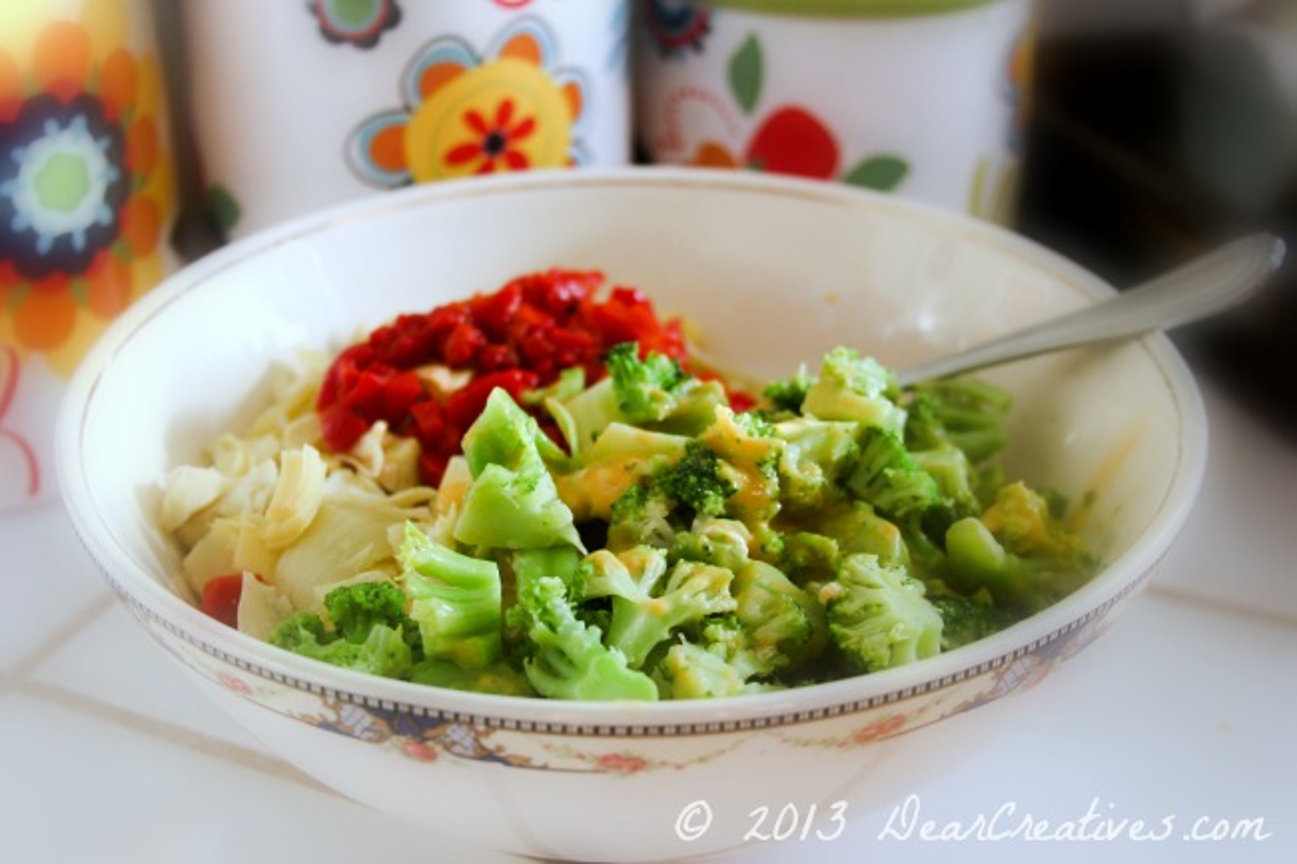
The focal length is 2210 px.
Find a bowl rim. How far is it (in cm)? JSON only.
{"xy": [615, 717], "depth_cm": 40.8}
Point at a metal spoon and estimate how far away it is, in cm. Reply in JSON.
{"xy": [1132, 310], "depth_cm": 54.0}
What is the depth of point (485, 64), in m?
0.618
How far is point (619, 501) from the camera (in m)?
0.480
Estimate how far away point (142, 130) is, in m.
0.619
